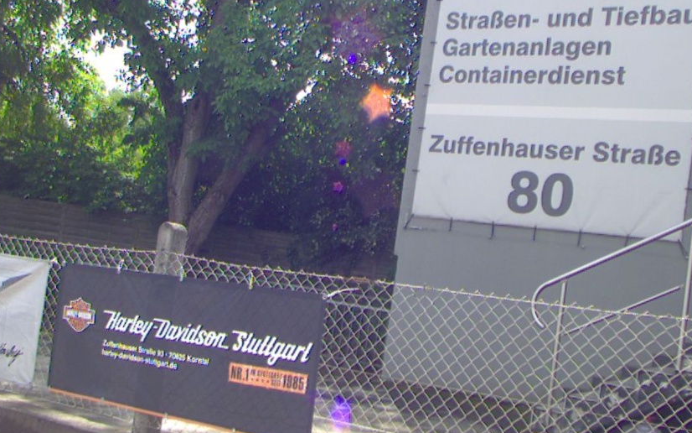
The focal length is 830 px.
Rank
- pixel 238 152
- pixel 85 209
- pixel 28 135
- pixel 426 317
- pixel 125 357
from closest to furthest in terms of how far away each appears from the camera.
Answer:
pixel 125 357
pixel 426 317
pixel 238 152
pixel 85 209
pixel 28 135

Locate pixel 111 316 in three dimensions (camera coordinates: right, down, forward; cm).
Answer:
(-145, 59, 503)

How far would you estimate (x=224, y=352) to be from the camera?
457 cm

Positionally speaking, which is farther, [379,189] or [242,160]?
[379,189]

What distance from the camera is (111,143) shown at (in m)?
21.5

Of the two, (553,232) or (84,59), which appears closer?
(553,232)

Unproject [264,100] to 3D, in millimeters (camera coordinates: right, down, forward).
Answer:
(-1517, -2046, 15379)

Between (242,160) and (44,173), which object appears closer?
(242,160)

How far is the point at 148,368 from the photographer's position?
4.80m

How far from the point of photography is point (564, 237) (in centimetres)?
902

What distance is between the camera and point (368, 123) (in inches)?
587

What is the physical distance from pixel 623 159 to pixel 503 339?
2.26 meters

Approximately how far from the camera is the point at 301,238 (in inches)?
674

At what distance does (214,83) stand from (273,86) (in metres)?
2.20

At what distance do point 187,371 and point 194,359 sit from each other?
0.26ft

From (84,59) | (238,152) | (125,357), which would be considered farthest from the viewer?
(84,59)

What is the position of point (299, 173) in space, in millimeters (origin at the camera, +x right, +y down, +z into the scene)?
(-1043, -908, 18461)

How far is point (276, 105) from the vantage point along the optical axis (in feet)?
54.6

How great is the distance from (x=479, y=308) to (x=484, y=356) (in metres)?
0.51

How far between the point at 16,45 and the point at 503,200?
16.8m

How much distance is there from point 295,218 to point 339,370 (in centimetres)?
1566

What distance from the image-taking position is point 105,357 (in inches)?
196

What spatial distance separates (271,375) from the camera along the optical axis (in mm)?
4431
